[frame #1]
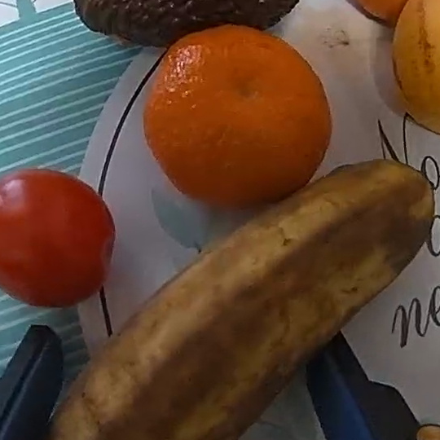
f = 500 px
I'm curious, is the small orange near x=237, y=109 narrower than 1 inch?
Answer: nope
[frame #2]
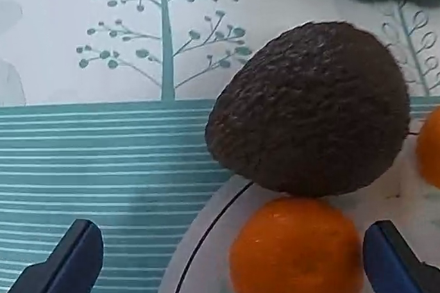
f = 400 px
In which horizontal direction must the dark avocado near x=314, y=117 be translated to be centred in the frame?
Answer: left
